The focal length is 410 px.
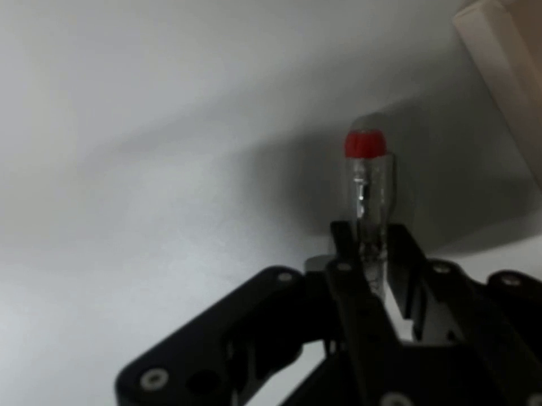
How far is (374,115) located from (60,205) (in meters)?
0.13

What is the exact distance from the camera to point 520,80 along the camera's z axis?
133 mm

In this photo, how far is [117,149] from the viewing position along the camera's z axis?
169mm

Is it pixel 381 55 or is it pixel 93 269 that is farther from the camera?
pixel 93 269

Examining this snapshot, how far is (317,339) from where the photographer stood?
0.12m

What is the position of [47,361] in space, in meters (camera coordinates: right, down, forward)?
(-0.104, 0.074, 0.200)

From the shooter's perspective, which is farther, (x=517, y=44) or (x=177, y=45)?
(x=177, y=45)

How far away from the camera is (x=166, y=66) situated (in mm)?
159

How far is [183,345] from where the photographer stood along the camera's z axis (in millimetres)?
93

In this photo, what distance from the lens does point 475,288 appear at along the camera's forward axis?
0.12m

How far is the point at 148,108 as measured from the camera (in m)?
0.16

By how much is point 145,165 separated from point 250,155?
4.3cm

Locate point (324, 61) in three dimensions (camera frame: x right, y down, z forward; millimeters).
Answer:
(20, -53, 153)

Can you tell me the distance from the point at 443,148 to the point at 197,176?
0.10 m

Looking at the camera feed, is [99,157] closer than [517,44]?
No

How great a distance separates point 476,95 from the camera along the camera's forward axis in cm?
15.2

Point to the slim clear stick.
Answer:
(368, 192)
